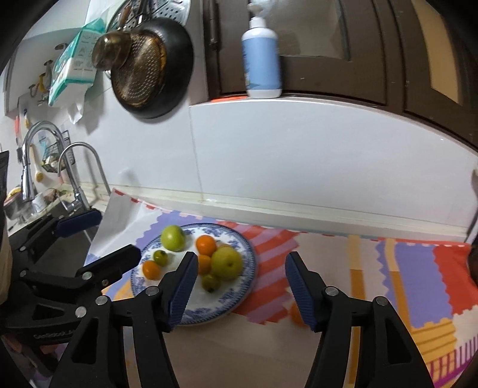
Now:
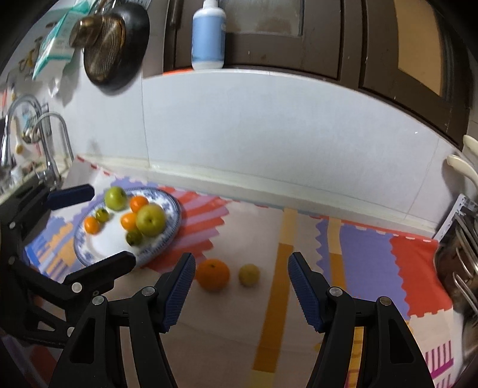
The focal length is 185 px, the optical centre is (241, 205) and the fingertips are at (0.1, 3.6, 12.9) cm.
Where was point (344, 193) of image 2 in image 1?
[394, 214]
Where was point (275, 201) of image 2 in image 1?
[339, 229]
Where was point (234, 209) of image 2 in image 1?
[304, 241]
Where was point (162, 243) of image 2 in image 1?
[245, 286]
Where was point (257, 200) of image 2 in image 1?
[322, 230]
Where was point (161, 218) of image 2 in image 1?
[239, 260]
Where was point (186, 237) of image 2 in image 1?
[265, 275]
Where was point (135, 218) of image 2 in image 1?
[210, 263]
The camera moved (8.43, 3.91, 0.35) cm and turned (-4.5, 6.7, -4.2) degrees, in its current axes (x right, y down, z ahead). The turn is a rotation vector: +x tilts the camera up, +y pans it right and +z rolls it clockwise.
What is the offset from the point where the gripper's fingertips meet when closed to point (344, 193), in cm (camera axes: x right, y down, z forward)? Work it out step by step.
Match in image 1: (394, 214)
Lens distortion: too large to triangulate
Estimated depth: about 30.0 cm
Right of the camera: about 18.8 cm
Down from the camera: about -2.2 cm
Offset = (right, down, depth) - fingertips = (18.8, -2.2, 30.0) - (0.1, 3.6, 12.9) = (18.7, -5.8, 17.1) cm
Between the fingers? no
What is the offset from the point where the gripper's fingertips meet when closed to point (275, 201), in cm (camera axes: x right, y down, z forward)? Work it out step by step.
Match in image 1: (339, 229)
Lens distortion: too large to triangulate
Estimated depth: about 33.1 cm
Right of the camera = (x - centre x) * depth / focal length = (275 - 241) * 33.1 / 185 = 6.1 cm
Down from the camera = (y - centre y) * depth / focal length = (201 - 205) * 33.1 / 185 = -0.7 cm
Offset = (right, down, depth) - fingertips = (6.1, -0.7, 33.1) - (0.1, 3.6, 12.9) = (6.0, -4.3, 20.2) cm
Between the fingers? no
